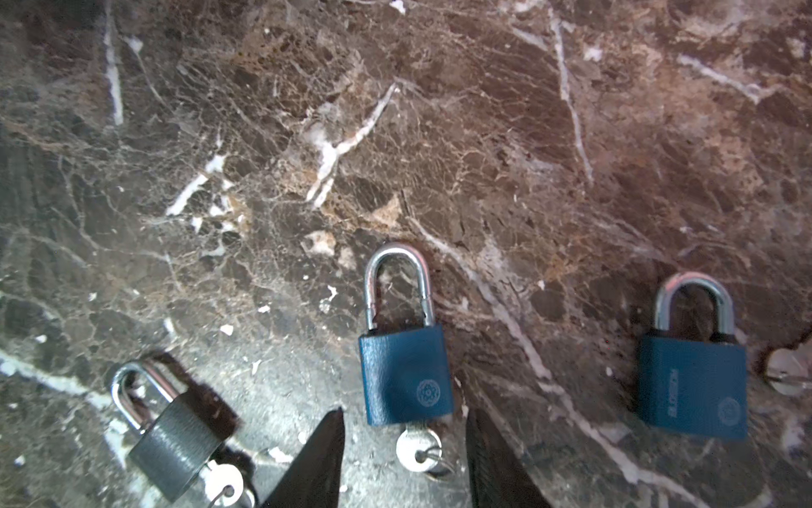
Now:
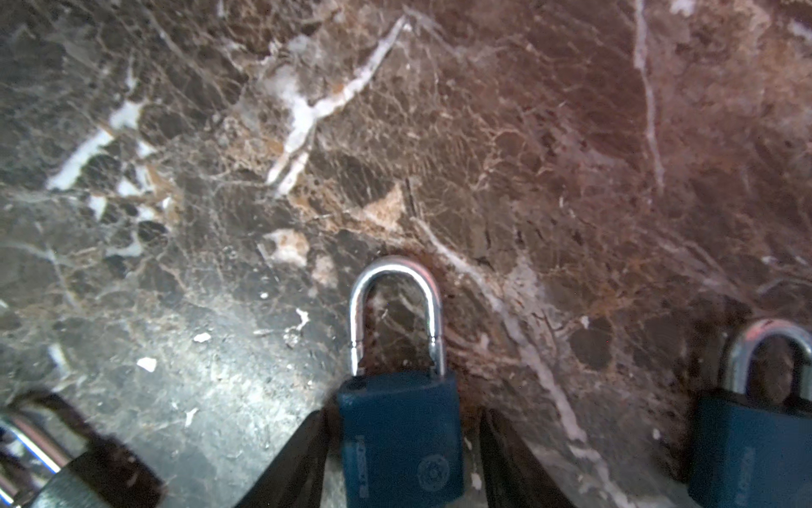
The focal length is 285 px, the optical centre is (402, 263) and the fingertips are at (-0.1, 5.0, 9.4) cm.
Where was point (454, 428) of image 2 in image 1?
[442, 360]
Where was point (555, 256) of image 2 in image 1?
[514, 237]
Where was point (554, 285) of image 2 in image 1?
[515, 258]
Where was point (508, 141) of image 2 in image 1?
[472, 158]
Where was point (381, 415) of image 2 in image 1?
[388, 351]
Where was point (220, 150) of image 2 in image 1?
[275, 181]
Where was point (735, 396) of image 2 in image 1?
[661, 332]
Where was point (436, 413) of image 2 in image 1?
[428, 349]
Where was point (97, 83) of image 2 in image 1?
[198, 145]
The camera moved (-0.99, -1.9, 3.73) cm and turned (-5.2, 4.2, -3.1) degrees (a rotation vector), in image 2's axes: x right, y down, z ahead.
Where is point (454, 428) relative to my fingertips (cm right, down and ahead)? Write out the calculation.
In image 1: (442, 360)
Lens distortion: small
Corrected for the turn = (442, 360) rotated by (5.2, -4.2, 3.1) degrees = (416, 333)
Shift in y = 333 - 428 = -95 px
Pixels from centre = 333 - 263 = 70 px
Depth = (focal length * move down - pixels from centre * move ahead) / shift = (285 * (-1.9) - 70 * 3.73) / (-95) = (-541.5 - 261.1) / (-95) = -802.6 / (-95) = 8.4 cm
Right of the camera ~ 1.5 cm
Down from the camera ~ 4.6 cm
From the fingertips = (right, down, depth) - fingertips = (1.5, 4.6, 8.4) - (-0.1, 5.0, 9.4) = (1.6, -0.4, -1.0) cm
Between the fingers? yes
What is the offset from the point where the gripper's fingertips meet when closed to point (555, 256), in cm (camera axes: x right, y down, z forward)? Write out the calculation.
In image 1: (514, 237)
Lens distortion: small
Corrected for the turn = (514, 237) rotated by (5.2, -4.2, 3.1) degrees = (494, 217)
Shift in x = 494 - 555 = -61 px
Pixels from centre = 494 - 402 = 92 px
Depth = (focal length * move right - pixels from centre * move ahead) / shift = (285 * (-0.99) - 92 * 3.73) / (-61) = (-282.15 - 343.16) / (-61) = -625.31 / (-61) = 10.3 cm
Right of the camera = (x - centre x) * depth / focal length = (555 - 402) * 10.3 / 285 = 5.5 cm
Down from the camera = (y - centre y) * depth / focal length = (256 - 263) * 10.3 / 285 = -0.3 cm
From the fingertips = (right, down, depth) - fingertips = (5.5, -0.3, 10.3) - (-0.1, 5.0, 9.4) = (5.6, -5.3, 0.9) cm
Between the fingers? no
